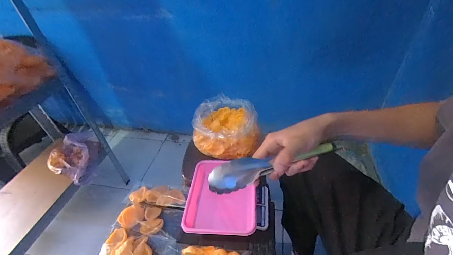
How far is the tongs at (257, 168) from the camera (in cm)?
35.3
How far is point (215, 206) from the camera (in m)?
0.606
